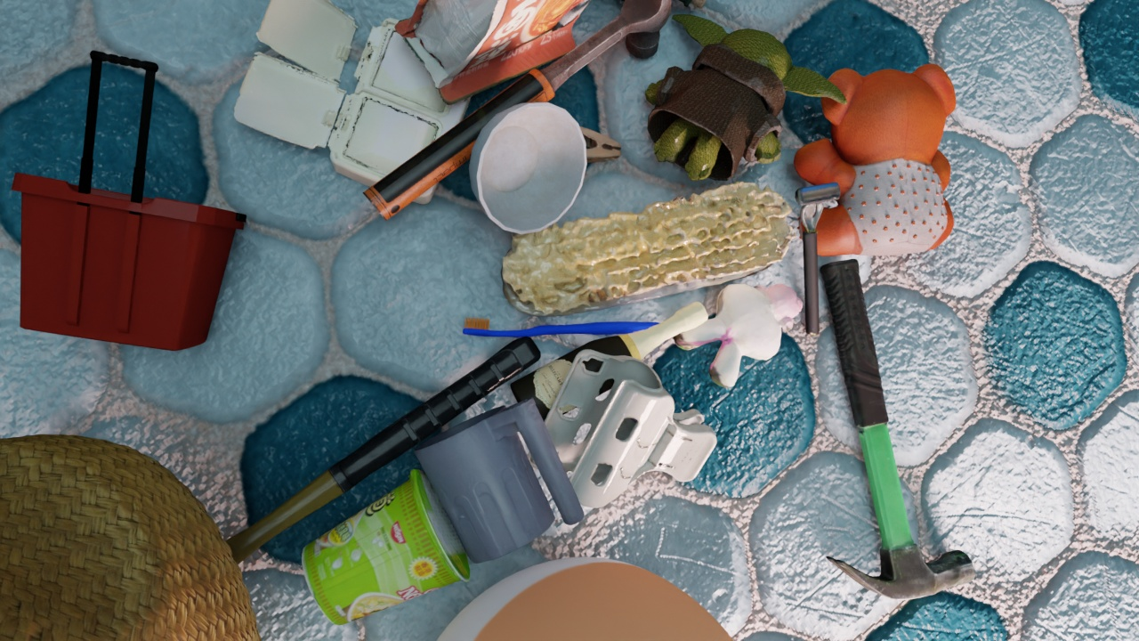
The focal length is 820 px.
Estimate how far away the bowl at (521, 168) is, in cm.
66.5
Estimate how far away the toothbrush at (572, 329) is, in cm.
73.1
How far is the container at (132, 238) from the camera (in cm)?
62.5
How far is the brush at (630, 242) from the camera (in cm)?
72.9
